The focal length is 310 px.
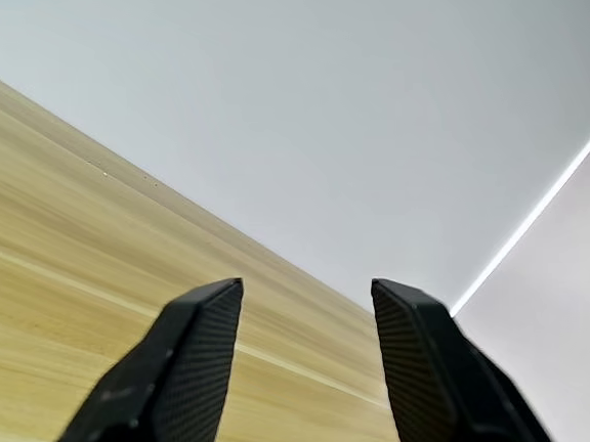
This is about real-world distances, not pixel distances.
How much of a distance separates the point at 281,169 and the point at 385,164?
244mm

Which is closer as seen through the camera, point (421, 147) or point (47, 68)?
point (47, 68)

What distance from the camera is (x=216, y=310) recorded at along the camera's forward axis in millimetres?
78

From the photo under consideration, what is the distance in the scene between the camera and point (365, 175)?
71.3cm

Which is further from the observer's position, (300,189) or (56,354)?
(300,189)

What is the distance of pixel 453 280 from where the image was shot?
894 millimetres

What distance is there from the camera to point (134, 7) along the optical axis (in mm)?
502

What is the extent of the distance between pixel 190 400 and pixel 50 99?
0.629 meters

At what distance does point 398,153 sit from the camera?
28.28 inches

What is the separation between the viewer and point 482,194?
0.822 m

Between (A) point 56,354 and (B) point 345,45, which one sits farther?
(B) point 345,45

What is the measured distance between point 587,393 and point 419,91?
0.745 meters

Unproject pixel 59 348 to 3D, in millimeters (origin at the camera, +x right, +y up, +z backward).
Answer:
(-125, -68, -162)

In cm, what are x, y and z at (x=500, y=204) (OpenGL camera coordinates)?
(56.3, 4.5, -84.8)

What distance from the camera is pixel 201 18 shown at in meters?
0.536

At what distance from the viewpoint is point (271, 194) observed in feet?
2.192

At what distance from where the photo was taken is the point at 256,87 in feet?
1.944

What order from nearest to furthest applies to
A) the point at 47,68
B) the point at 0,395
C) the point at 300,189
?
1. the point at 0,395
2. the point at 47,68
3. the point at 300,189

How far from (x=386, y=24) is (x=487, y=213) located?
54.7 centimetres

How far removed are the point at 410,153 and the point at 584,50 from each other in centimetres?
49.7

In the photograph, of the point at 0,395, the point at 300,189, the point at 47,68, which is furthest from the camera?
the point at 300,189

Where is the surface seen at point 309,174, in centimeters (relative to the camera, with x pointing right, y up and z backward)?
(3.2, 9.9, -67.7)

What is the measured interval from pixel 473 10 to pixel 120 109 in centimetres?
69.0
